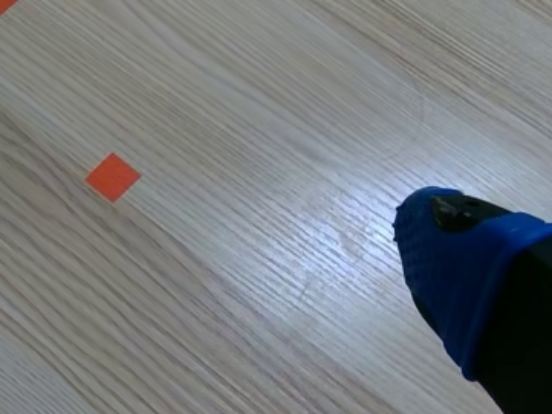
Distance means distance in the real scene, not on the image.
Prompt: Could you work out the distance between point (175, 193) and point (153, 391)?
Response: roughly 9.5 cm

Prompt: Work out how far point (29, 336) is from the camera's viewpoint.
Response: roughly 25.7 cm

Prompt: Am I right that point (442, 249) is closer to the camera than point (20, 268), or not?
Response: yes

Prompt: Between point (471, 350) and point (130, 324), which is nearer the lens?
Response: point (471, 350)

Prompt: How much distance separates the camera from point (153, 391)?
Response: roughly 26.3 cm

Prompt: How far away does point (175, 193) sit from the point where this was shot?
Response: roughly 29.5 cm

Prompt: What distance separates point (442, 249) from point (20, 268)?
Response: roughly 22.0 cm

